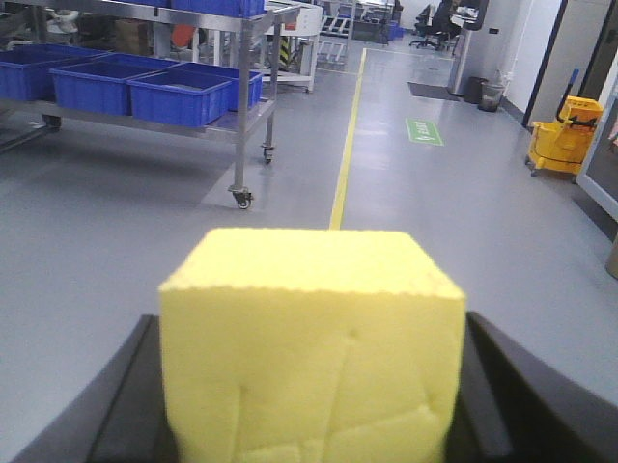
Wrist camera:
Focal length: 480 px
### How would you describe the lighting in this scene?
The scene is evenly and brightly lit, with soft reflections on the floor.

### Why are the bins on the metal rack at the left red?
The bins on the metal rack are blue, not red.

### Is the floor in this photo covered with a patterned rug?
No, it is not.

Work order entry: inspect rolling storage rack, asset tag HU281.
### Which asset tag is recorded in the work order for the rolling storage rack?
The recorded asset tag is HU281.

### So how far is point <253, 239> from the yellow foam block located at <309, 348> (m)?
0.03

